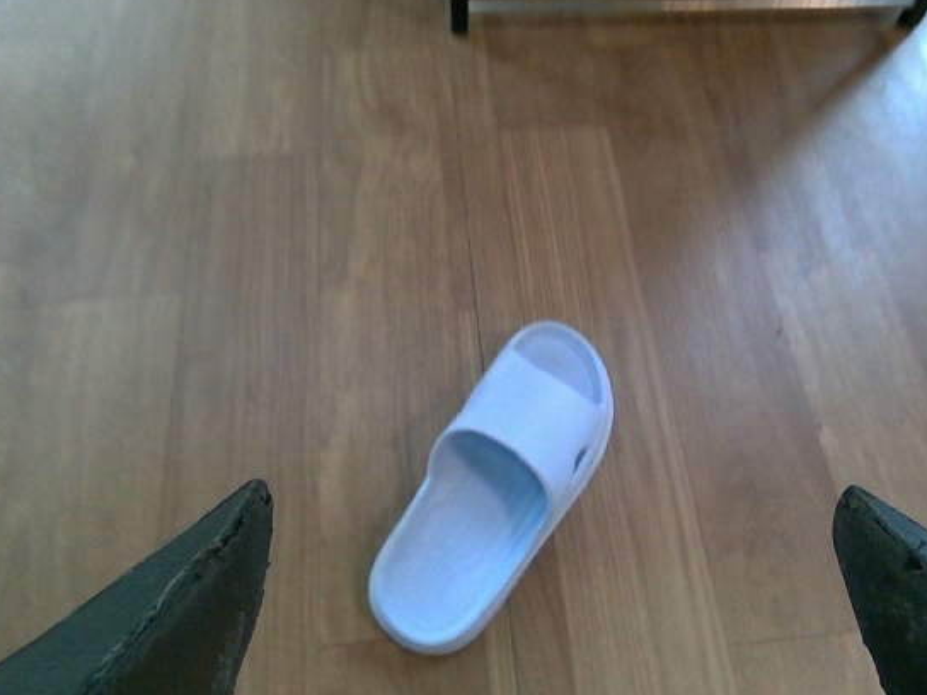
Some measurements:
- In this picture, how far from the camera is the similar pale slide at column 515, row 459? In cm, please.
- Approximately 49.3 centimeters.
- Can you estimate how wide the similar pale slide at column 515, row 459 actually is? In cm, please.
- Approximately 10.1 centimeters.
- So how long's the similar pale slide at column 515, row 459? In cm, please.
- Approximately 25.2 centimeters.
